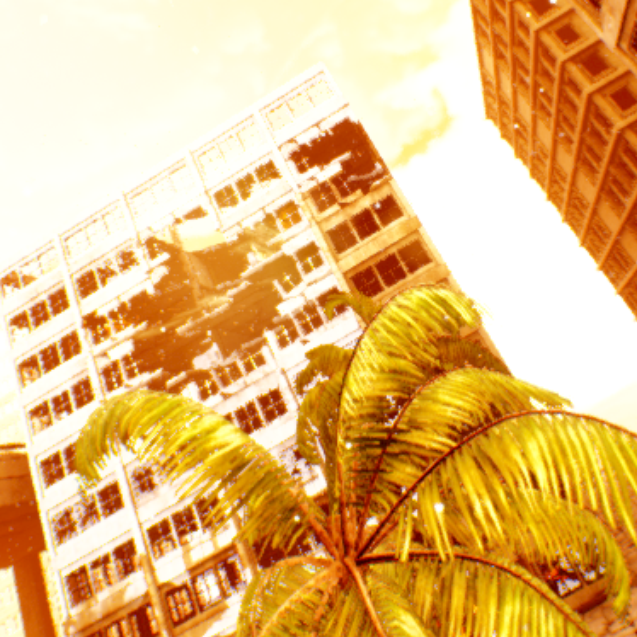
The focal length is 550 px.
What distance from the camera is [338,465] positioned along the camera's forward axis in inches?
211

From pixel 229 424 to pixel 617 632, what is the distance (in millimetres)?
20406

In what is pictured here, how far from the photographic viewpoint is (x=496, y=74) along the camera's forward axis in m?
45.6

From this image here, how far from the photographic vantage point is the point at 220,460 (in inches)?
223

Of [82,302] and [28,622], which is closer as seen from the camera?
[82,302]

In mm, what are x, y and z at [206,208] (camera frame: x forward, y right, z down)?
(32225, -6474, -6681)

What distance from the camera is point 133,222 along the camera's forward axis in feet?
112

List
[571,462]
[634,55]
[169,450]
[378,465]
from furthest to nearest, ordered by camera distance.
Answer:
[634,55] → [378,465] → [169,450] → [571,462]

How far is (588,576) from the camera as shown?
80.4 feet

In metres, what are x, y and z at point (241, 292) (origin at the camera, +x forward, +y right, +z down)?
(31.26, -4.22, -1.74)

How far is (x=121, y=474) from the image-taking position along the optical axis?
31.4m

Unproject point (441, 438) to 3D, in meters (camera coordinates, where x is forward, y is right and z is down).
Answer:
(5.36, 1.20, 1.10)

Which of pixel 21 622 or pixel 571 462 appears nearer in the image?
pixel 571 462

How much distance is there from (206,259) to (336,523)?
3677cm

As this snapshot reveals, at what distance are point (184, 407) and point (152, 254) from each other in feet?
111

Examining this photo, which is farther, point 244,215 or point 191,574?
point 244,215

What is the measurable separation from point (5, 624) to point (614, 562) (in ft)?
272

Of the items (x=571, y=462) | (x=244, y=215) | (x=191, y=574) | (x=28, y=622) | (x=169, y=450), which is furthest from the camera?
(x=28, y=622)

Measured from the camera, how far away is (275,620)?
4829 mm

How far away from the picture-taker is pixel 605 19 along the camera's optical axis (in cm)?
1492

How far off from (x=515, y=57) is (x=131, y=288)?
108 feet

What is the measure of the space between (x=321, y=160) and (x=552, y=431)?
1290 inches

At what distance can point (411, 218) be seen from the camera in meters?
27.9
